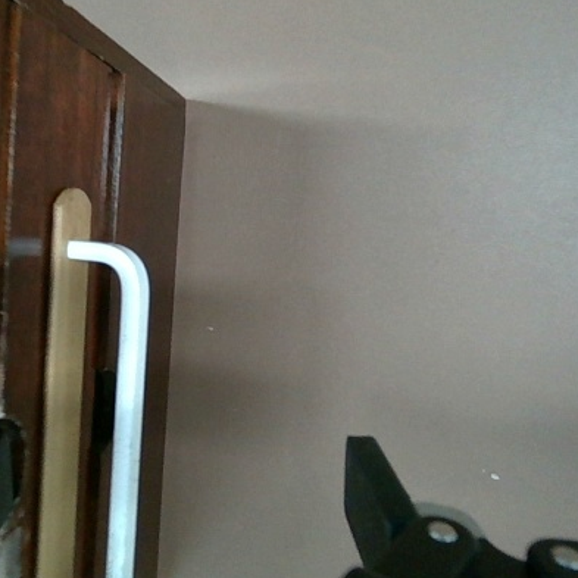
**Question:** Is the white handle still farther away than 90 mm along the line the tool tip is pointing? Reply YES or NO.
**Answer:** NO.

**Question:** Determine, in the wrist camera frame, whether the TCP must shift up or down to point straight at the white handle.
**Answer:** Up.

**Question:** how far left-right is the white handle relative to the hand
**Answer:** 26 mm to the left.

